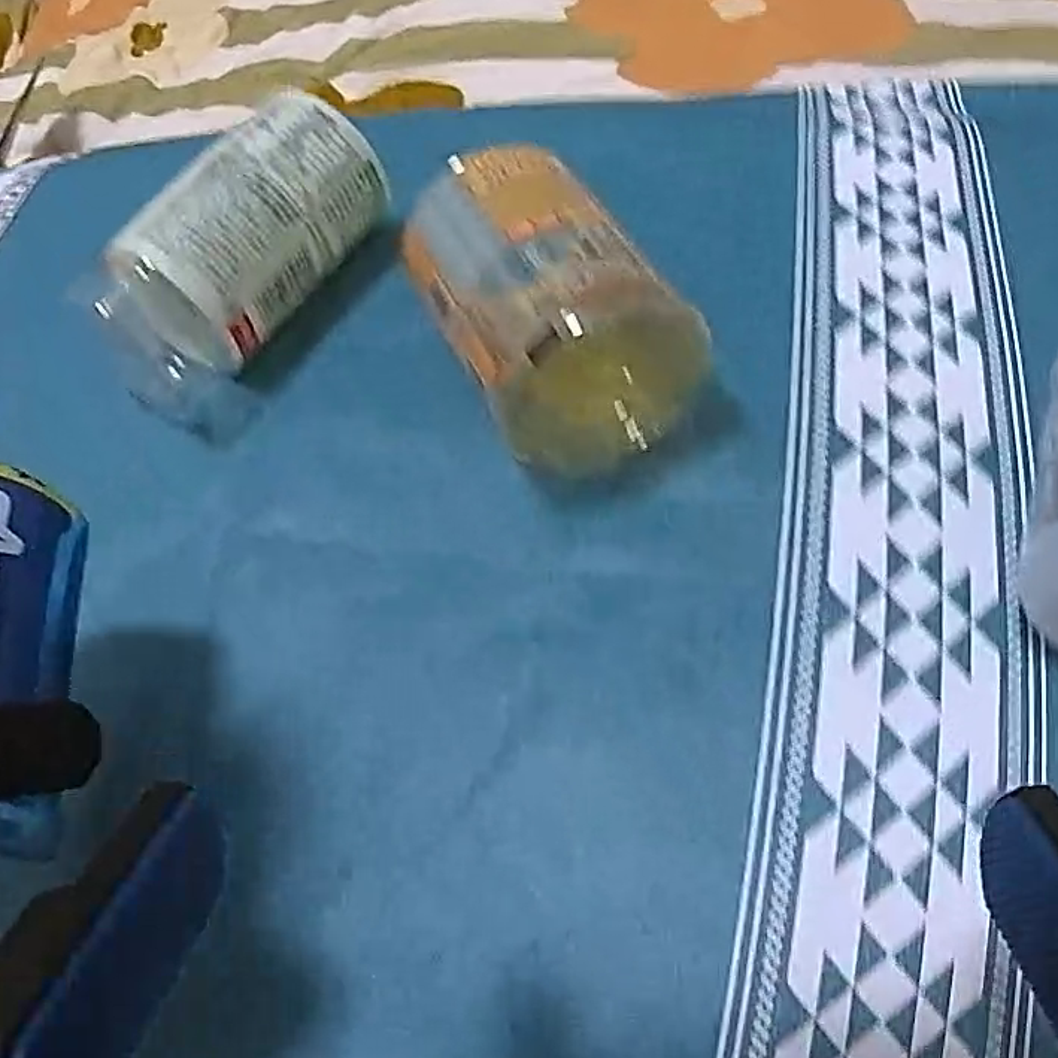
**Question:** From the viewpoint of someone looking back toward the camera, is the green-and-white cup at pixel column 242, row 260 left of the orange-labelled cup at pixel column 555, row 312?
**Answer:** No.

**Question:** Looking at this photo, which side of the orange-labelled cup at pixel column 555, row 312 holds the green-and-white cup at pixel column 242, row 260, right or left?
**Answer:** Left.

